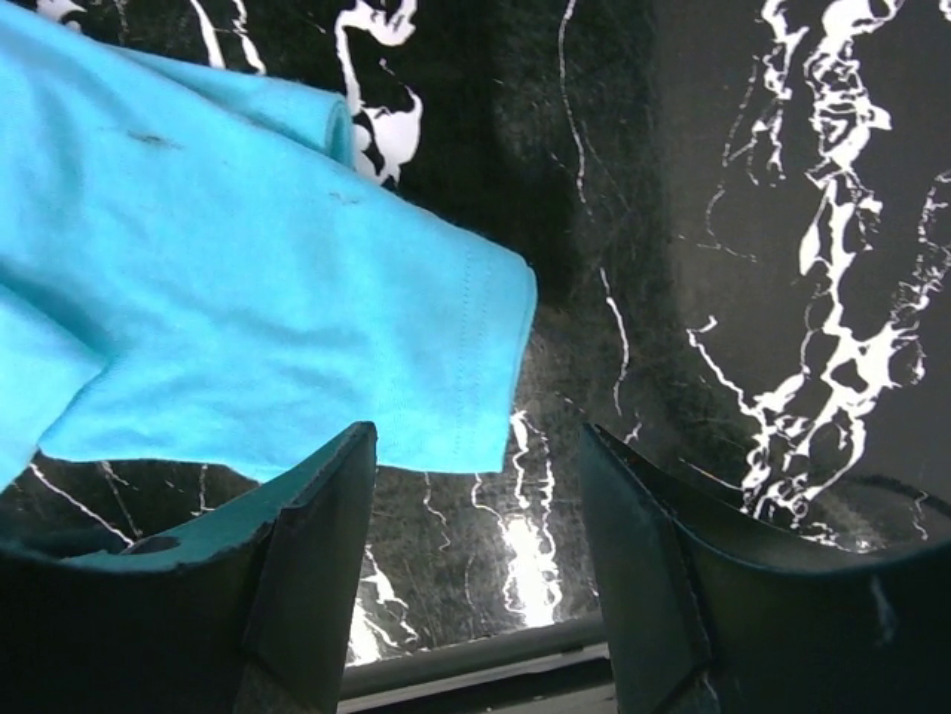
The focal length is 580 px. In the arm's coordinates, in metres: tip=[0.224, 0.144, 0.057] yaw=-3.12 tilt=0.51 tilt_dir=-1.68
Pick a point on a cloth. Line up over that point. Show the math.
Cloth: at (219, 298)
Going straight down, the gripper lands at: (467, 379)
Gap right in the image ≈ -0.071 m
Gap up in the image ≈ 0.031 m
Image right, in the arm's axes = (cos(yaw), sin(yaw)) = (cos(-3.12), sin(-3.12)) = (-1.000, -0.022)
Image up, in the arm's axes = (-sin(yaw), cos(yaw)) = (0.022, -1.000)
Move = gap right × image right + gap up × image up = -0.071 × (-1.000, -0.022) + 0.031 × (0.022, -1.000) = (0.072, -0.029) m
Target = tip + move = (0.224, 0.144) + (0.072, -0.029) = (0.296, 0.115) m
Length of the move = √(0.072² + (-0.029)²) = 0.078 m
Lined up to begin with (within 0.02 m)? 0.078 ≥ 0.02, so no
